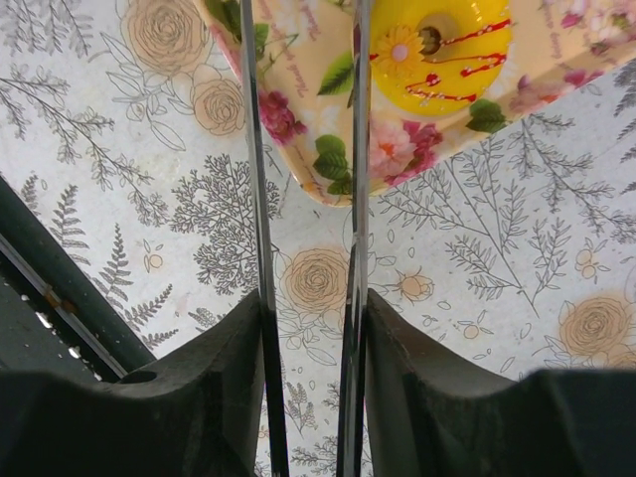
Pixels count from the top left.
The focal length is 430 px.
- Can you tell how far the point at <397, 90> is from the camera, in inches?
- 7.2 in.
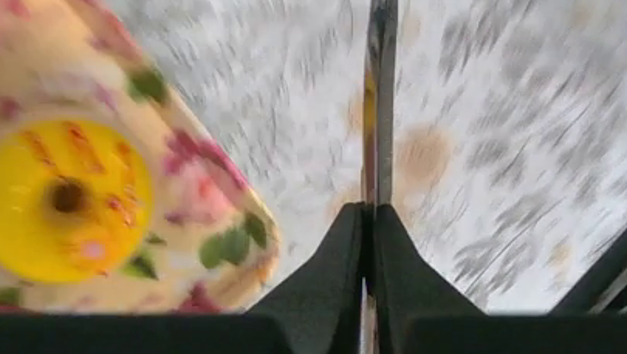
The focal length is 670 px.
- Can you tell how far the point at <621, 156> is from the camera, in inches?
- 14.0 in.
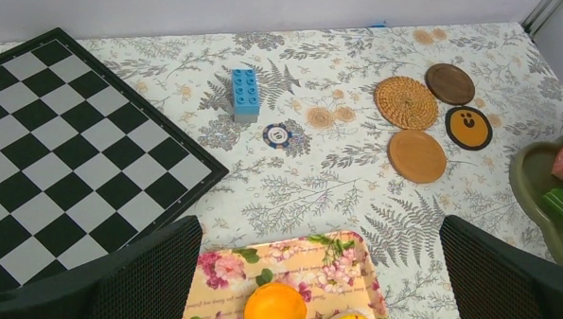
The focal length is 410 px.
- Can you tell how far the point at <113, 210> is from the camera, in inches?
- 18.3 in.
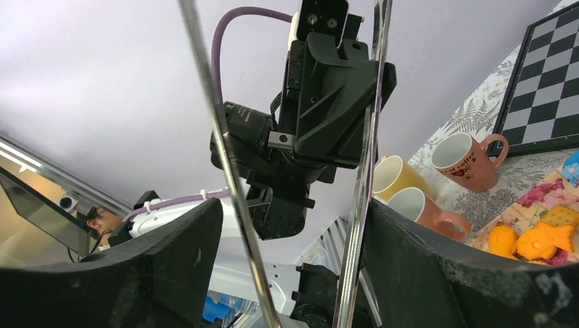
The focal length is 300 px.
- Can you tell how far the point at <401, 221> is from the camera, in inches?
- 4.1 in.
